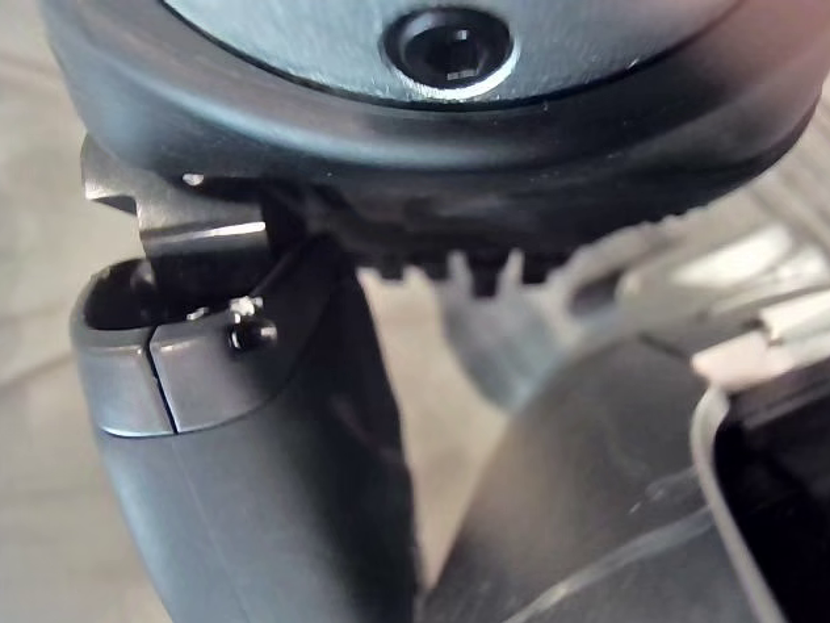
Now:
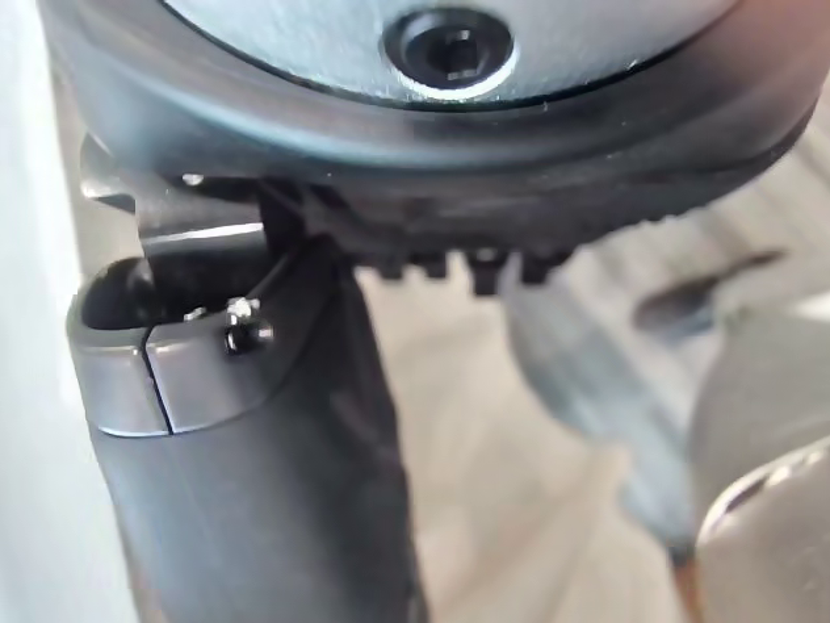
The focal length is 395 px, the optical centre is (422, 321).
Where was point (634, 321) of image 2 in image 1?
[571, 308]
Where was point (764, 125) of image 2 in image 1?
on the gripper
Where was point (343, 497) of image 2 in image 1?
on the gripper
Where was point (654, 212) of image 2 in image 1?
on the gripper
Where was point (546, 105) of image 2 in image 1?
on the gripper
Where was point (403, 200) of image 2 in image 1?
on the gripper
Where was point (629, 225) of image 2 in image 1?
on the gripper
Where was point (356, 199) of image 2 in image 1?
on the gripper
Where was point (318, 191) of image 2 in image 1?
on the gripper
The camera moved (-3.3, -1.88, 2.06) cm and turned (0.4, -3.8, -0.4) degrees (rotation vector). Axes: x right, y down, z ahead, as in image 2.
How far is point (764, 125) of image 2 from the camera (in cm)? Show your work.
Match in image 1: it moves with the camera, so can't triangulate
Depth ≈ 5.6 cm
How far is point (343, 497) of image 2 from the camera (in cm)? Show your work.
Match in image 1: it moves with the camera, so can't triangulate
Depth ≈ 6.3 cm
